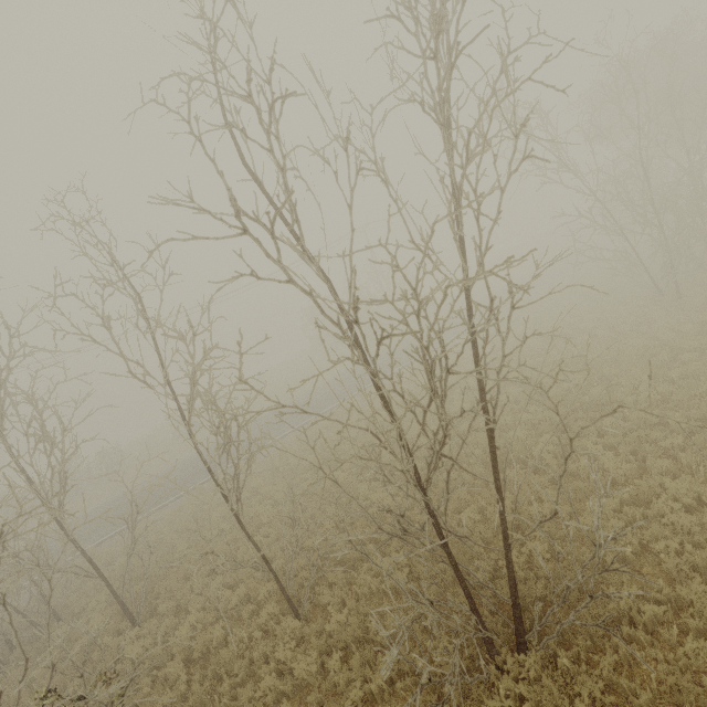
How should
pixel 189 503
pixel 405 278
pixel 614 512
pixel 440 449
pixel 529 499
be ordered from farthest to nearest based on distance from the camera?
1. pixel 189 503
2. pixel 529 499
3. pixel 614 512
4. pixel 440 449
5. pixel 405 278

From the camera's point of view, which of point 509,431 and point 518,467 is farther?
point 509,431

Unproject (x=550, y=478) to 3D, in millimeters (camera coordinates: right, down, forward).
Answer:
(5399, 3433, 9680)

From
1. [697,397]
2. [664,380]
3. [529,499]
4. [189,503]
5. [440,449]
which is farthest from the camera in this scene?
[189,503]

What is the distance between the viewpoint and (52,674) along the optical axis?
641 centimetres

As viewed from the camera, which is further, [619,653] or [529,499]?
[529,499]

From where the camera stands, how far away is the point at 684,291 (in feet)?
55.2

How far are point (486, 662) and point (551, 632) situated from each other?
130 cm

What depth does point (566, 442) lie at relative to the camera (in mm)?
10711

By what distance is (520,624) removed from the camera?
6027mm

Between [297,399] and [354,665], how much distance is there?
22.3 meters

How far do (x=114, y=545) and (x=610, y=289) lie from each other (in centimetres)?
3106

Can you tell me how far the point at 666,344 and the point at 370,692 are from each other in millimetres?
15307

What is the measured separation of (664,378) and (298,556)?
13.2 m

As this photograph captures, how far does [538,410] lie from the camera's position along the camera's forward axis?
42.0 ft

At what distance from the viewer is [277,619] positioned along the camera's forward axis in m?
9.05

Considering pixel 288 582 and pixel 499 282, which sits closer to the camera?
pixel 288 582

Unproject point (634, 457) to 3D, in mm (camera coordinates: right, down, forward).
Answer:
(7282, 2704, 9156)

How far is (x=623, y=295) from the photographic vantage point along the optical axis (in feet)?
63.7

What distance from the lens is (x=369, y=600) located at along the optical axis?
28.4 ft

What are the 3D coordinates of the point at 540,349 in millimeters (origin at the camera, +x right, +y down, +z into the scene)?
(9220, -190, 17406)

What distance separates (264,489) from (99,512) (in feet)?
47.5
